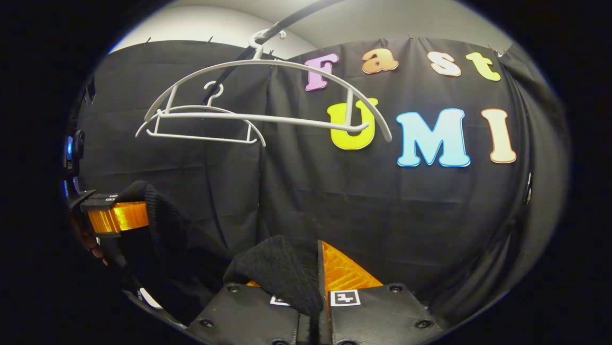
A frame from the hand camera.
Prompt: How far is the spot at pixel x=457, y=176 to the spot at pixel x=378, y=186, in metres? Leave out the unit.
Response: 0.379

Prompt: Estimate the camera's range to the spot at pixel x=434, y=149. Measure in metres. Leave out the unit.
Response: 0.568

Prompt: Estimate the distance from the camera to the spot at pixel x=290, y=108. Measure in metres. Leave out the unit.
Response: 1.093

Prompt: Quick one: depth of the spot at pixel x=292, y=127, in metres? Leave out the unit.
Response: 1.076

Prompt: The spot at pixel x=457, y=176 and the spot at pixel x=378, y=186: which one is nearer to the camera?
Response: spot at pixel x=457, y=176

